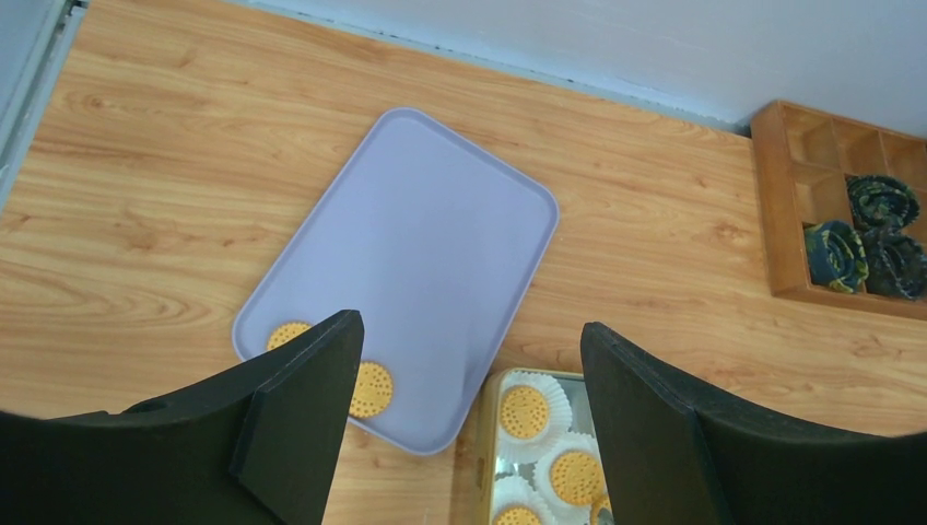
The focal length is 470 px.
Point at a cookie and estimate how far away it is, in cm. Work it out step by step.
Location: (372, 398)
Endpoints: (367, 416), (379, 364)
Size in the image = sqrt((379 - 367)**2 + (416 - 364)**2) = 53 px
Real size ~ 4.6 cm
Depth = focal length * real size / size in the image = 470 * 4.6 / 53 = 40.8 cm
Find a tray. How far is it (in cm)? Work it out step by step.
Location: (417, 246)
Endpoints: (306, 220), (504, 335)
Size in the image = sqrt((504 - 306)**2 + (335 - 220)**2) = 229 px
Real size ~ 22.2 cm
Depth = focal length * real size / size in the image = 470 * 22.2 / 229 = 45.6 cm
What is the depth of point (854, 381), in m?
0.580
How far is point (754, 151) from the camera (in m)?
0.644
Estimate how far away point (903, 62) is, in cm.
55.1
